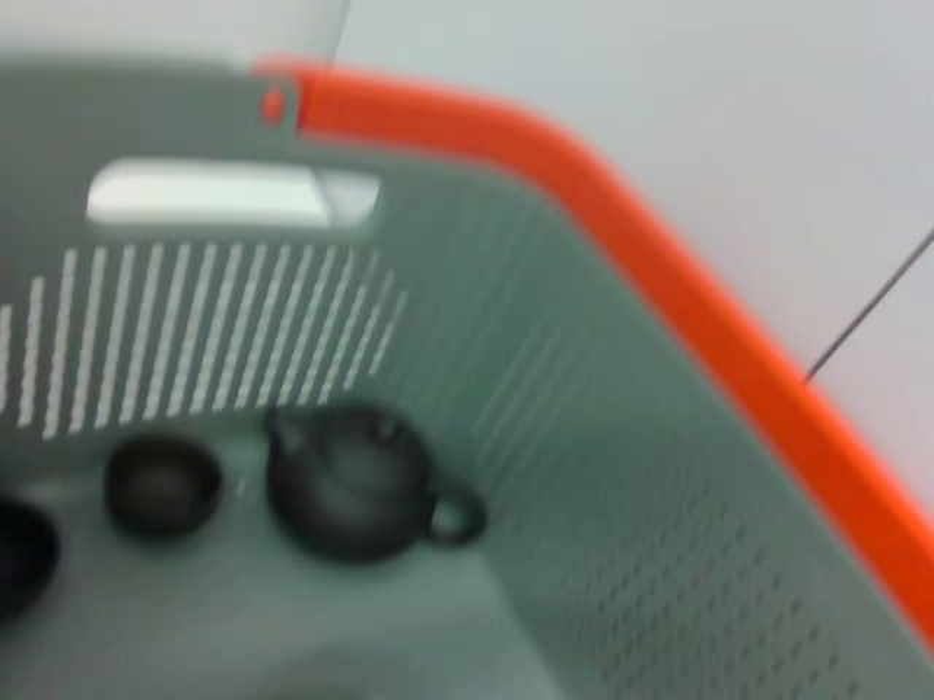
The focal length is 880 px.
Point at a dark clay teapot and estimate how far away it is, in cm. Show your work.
Pixel: (355, 484)
Edge pixels: (371, 407), (380, 559)
Apparent span = sqrt((380 - 371)^2 + (559 - 407)^2) = 152 px
Physical span: about 7.4 cm
Depth = focal length * physical span / apparent span = 880 * 7.4 / 152 = 42.8 cm
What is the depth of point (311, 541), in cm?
39.8
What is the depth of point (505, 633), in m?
0.426
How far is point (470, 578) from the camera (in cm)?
44.1
